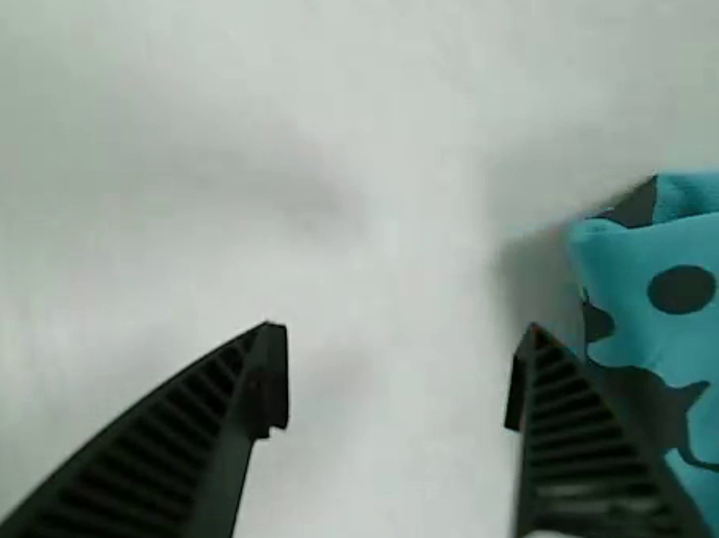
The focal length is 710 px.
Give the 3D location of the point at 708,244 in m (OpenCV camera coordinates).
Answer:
(0.073, -0.005, 0.154)

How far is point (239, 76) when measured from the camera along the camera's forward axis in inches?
5.95

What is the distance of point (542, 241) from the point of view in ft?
0.54

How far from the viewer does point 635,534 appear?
3.30 inches

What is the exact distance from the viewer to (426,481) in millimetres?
181

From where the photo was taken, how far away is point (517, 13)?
0.15m

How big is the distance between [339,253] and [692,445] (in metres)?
0.09

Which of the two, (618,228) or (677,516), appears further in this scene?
(618,228)

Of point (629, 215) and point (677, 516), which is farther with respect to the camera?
point (629, 215)

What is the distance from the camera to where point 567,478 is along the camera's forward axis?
0.303 ft

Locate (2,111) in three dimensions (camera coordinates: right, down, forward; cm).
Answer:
(-7.8, -3.4, 15.1)

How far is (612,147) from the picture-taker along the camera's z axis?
0.16 m

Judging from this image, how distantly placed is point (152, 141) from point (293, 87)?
33mm

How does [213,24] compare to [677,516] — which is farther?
[213,24]

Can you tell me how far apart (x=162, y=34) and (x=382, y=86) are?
48 millimetres

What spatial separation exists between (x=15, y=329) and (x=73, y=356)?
1.5 cm

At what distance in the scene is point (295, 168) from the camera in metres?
0.16

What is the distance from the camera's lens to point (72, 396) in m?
0.17

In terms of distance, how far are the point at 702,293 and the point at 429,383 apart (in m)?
0.06

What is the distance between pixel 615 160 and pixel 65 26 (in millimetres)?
122

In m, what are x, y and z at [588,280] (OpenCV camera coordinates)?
(0.050, 0.002, 0.159)
